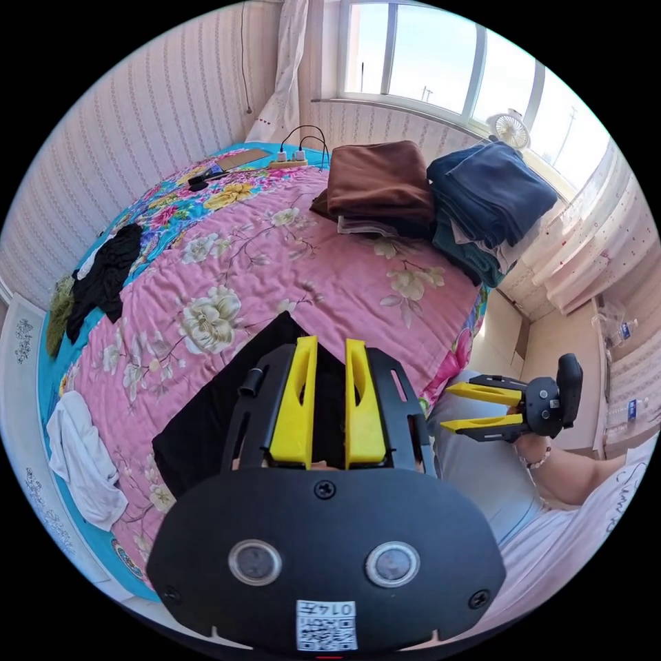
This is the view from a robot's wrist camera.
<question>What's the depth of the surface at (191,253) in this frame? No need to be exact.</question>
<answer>approx. 48 cm</answer>
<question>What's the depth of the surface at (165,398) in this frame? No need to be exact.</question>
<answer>approx. 33 cm</answer>
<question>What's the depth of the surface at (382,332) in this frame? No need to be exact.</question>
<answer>approx. 39 cm</answer>
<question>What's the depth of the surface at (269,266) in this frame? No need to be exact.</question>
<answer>approx. 46 cm</answer>
